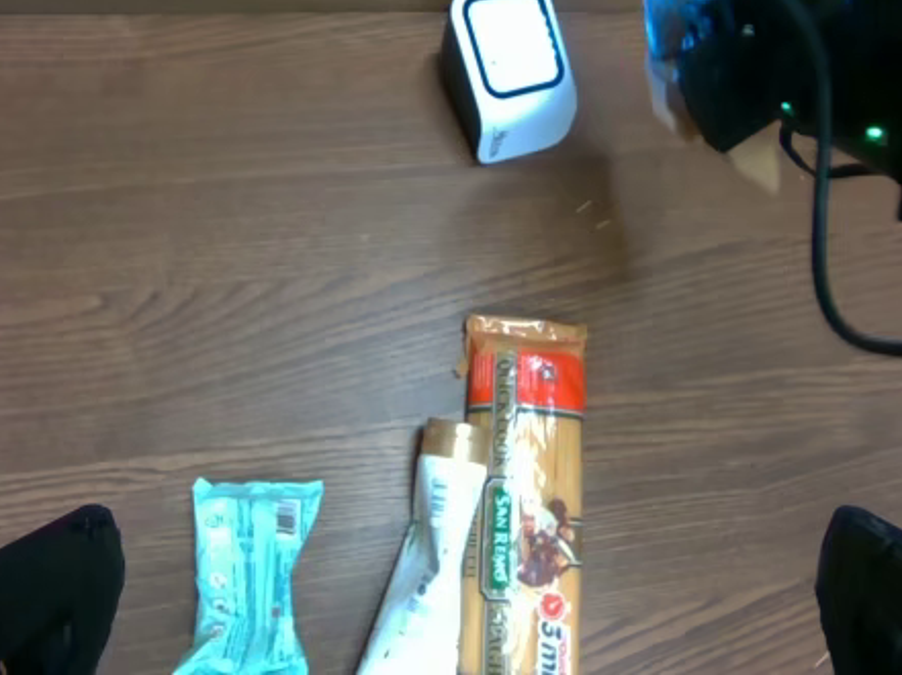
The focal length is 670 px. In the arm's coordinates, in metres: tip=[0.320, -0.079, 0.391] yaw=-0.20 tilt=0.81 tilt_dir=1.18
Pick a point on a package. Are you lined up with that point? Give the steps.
Package: at (522, 586)
Where the gripper would land if lowered straight down: (343, 542)
Offset right in the picture ≈ 0.120 m
Offset up in the picture ≈ -0.027 m
Picture right, in the arm's axes = (cos(yaw), sin(yaw)) = (cos(-0.20), sin(-0.20)) = (0.980, -0.199)
Picture up, in the arm's axes = (-sin(yaw), cos(yaw)) = (0.199, 0.980)
Move = offset right * picture right + offset up * picture up = 0.120 * (0.980, -0.199) + (-0.027) * (0.199, 0.980) = (0.112, -0.050) m
New position = tip + move = (0.320, -0.079) + (0.112, -0.050) = (0.432, -0.129) m
Distance to move = sqrt(0.112^2 + (-0.050)^2) = 0.123 m
Lined up (within 0.02 m)? 0.123 >= 0.02, so no
